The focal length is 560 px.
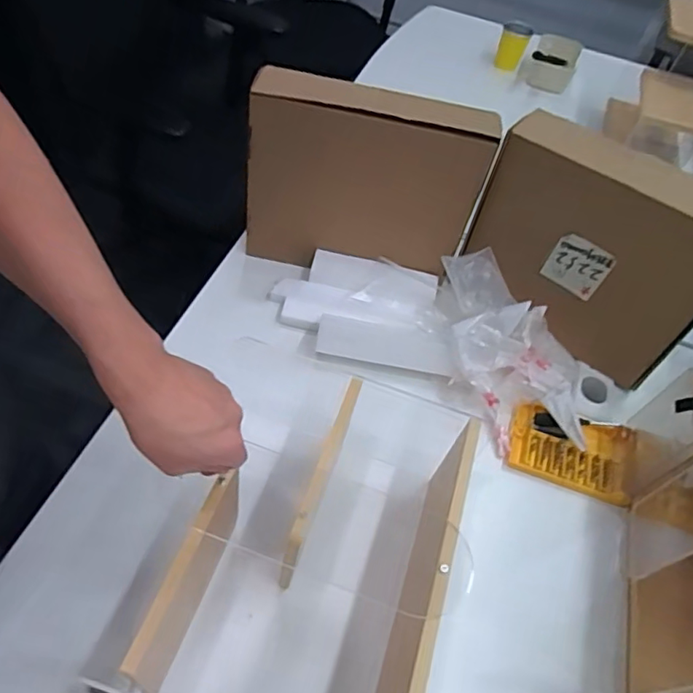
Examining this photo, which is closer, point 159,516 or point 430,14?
point 159,516

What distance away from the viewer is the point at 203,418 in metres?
0.41

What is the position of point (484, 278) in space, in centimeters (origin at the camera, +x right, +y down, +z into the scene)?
(20.1, -9.8, 85.2)

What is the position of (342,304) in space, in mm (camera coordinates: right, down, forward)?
(-8, -58, 816)

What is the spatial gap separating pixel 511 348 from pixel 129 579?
1.842 ft

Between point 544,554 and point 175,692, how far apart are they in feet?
1.45

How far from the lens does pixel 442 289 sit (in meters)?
0.85

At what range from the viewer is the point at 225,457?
1.394 ft

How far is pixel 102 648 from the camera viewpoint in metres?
0.49

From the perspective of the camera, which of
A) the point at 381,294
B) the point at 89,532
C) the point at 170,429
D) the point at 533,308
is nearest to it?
the point at 170,429

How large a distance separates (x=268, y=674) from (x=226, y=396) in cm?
30.1

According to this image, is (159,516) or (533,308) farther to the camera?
(533,308)

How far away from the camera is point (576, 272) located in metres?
0.78

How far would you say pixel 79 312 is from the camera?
342 millimetres

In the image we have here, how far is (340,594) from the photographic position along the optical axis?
23.03 inches

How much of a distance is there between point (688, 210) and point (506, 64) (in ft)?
2.92

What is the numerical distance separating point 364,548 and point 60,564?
13.01 inches

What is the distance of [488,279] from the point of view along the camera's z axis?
33.53 inches

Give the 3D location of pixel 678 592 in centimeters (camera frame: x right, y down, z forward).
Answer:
(37.3, 27.8, 63.4)

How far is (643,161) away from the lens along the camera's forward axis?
0.71 m

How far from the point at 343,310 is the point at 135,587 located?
45.5 centimetres

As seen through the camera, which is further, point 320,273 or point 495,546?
point 320,273

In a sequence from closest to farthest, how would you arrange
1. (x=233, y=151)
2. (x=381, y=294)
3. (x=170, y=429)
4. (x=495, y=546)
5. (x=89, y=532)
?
(x=170, y=429) → (x=89, y=532) → (x=495, y=546) → (x=381, y=294) → (x=233, y=151)
